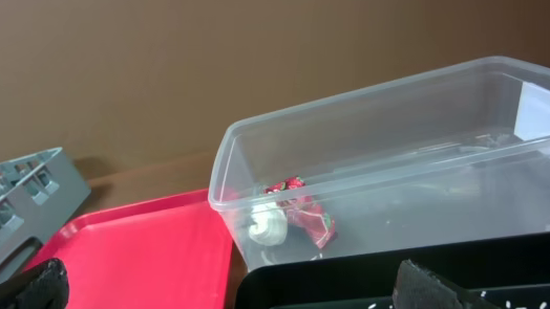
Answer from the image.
What side-to-side motion aligns the claw with the red serving tray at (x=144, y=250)? Answer in a sentence.

The lateral shift required before the jaws line up with the red serving tray is 111 millimetres left.

How far forward, along the gripper's axis, is the red serving tray from the tips of the jaws? Answer in a sentence.

Along where the gripper points, the separation between its tips and the red serving tray is 266 millimetres.

